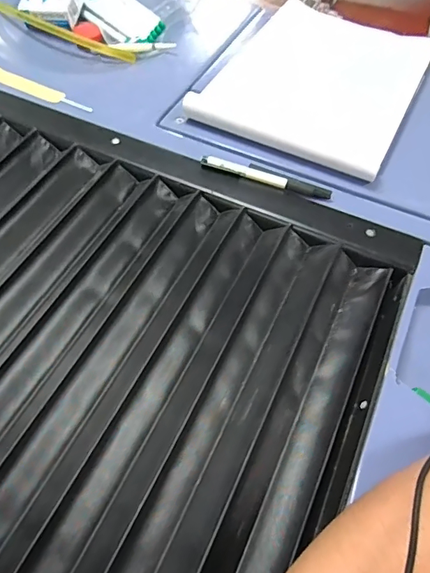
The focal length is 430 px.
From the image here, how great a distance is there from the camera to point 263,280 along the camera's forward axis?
378 mm

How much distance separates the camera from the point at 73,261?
422 millimetres

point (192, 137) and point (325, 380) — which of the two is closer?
point (325, 380)

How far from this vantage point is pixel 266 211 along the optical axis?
421 mm

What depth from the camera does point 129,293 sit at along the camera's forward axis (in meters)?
0.369

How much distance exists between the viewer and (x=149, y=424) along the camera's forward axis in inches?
12.68

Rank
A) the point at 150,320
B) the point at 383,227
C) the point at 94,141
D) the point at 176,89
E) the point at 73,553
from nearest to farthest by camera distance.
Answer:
the point at 73,553 → the point at 150,320 → the point at 383,227 → the point at 94,141 → the point at 176,89

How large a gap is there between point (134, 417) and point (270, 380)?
0.350 ft

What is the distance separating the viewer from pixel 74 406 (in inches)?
12.93

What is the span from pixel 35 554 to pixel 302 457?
18.3cm

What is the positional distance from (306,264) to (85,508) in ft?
0.889

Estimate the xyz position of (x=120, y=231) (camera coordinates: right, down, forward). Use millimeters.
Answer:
(-86, -49, 407)

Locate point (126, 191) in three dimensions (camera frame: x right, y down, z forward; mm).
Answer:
(-89, -95, 451)

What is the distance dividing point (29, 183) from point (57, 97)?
0.393 ft

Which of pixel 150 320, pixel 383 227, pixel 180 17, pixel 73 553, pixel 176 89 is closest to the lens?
pixel 73 553

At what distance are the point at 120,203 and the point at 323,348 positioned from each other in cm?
24.6

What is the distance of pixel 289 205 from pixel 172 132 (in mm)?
161

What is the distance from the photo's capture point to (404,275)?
389 mm

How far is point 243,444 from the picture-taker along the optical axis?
0.300m

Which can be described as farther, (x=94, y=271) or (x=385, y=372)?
(x=94, y=271)

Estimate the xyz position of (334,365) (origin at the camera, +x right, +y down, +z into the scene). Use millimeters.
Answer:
(98, 65, 348)

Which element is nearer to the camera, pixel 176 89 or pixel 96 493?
pixel 96 493

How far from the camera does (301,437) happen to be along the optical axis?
1.038ft
